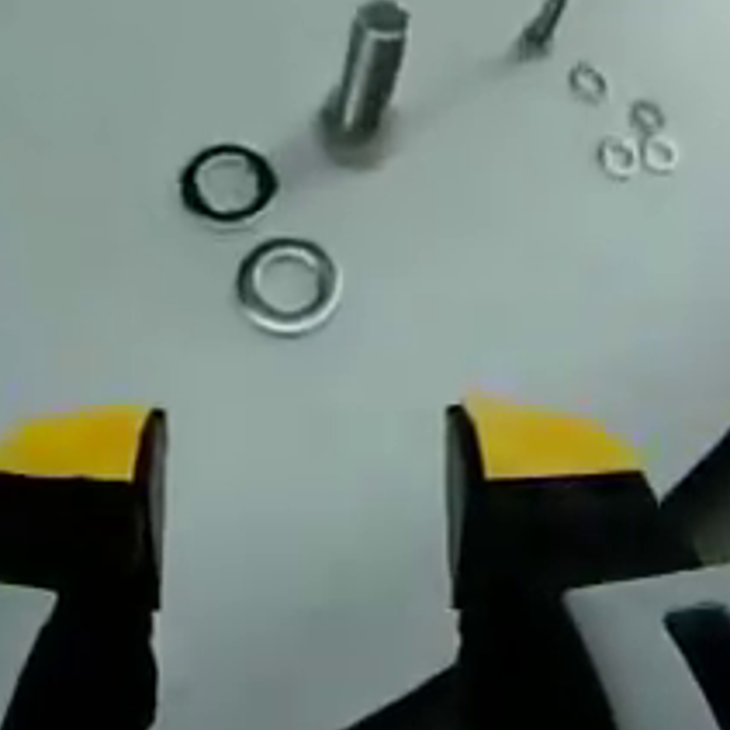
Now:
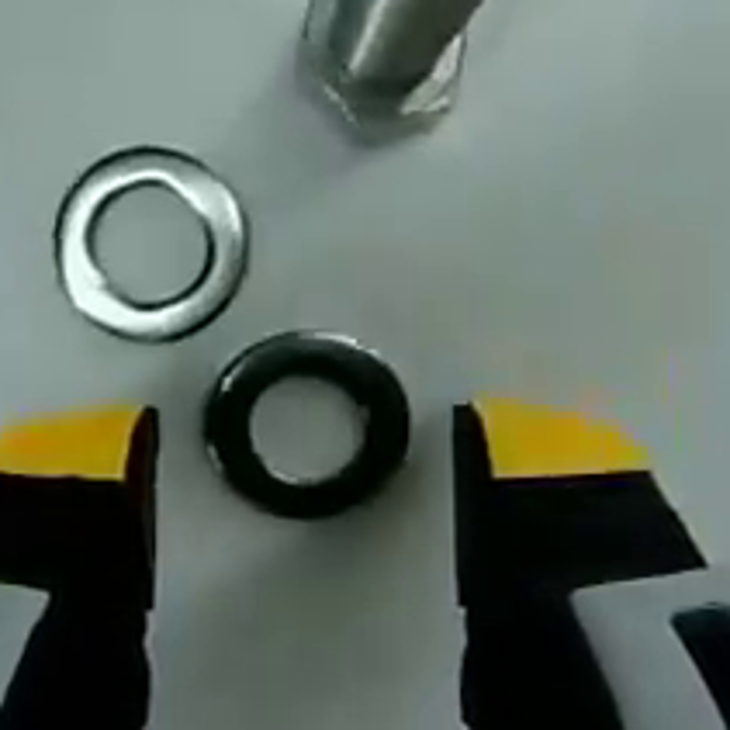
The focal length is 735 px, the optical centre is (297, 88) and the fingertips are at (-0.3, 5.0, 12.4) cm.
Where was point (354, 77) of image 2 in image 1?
[345, 128]
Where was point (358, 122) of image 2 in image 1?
[339, 151]
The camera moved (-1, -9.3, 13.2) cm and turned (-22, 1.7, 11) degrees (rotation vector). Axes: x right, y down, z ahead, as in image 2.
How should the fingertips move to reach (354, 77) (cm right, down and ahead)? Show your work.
Same point in image 1: (345, 128)
Lens distortion: small
With the camera's turn undone = (345, 128) rotated by (22, -1.7, -11) degrees = (304, -170)
Parallax in y = -170 - 77 = -247 px
Pixels from centre = -170 - 88 = -258 px
Depth = (focal length * move down - pixels from centre * move ahead) / parallax = (735 * (-9.3) - (-258) * 13.2) / (-247) = (-6835.5 - (-3405.6)) / (-247) = -3429.9 / (-247) = 13.9 cm
Right of the camera = (x - centre x) * depth / focal length = (354 - 297) * 13.9 / 735 = 1.1 cm
Down from the camera = (y - centre y) * depth / focal length = (77 - 88) * 13.9 / 735 = -0.2 cm
Offset = (right, down, depth) - fingertips = (1.1, -0.2, 13.9) - (-0.3, 5.0, 12.4) = (1.4, -5.2, 1.5) cm
Would closing now pinch that exact spot? no
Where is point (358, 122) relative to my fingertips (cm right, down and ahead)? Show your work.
Same point in image 1: (339, 151)
Lens distortion: small
With the camera's turn undone = (339, 151) rotated by (22, -1.7, -11) degrees = (302, -144)
Parallax in y = -144 - 122 = -266 px
Pixels from centre = -144 - 88 = -232 px
Depth = (focal length * move down - pixels from centre * move ahead) / parallax = (735 * (-9.3) - (-232) * 13.2) / (-266) = (-6835.5 - (-3062.4)) / (-266) = -3773.1 / (-266) = 14.2 cm
Right of the camera = (x - centre x) * depth / focal length = (358 - 297) * 14.2 / 735 = 1.2 cm
Down from the camera = (y - centre y) * depth / focal length = (122 - 88) * 14.2 / 735 = 0.7 cm
Offset = (right, down, depth) - fingertips = (1.2, 0.7, 14.2) - (-0.3, 5.0, 12.4) = (1.5, -4.3, 1.8) cm
Would closing now pinch that exact spot? no
